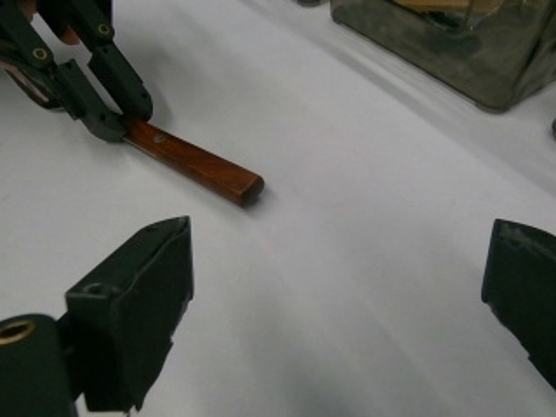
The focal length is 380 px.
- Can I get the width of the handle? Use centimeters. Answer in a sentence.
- The width of the handle is 1.4 centimeters.
